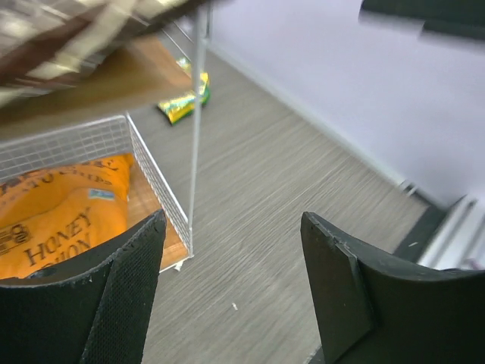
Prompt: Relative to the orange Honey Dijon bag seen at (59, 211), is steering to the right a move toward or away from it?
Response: Away from

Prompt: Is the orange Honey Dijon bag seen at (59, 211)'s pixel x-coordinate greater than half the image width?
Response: No

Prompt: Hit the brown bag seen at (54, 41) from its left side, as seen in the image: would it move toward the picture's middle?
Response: Yes

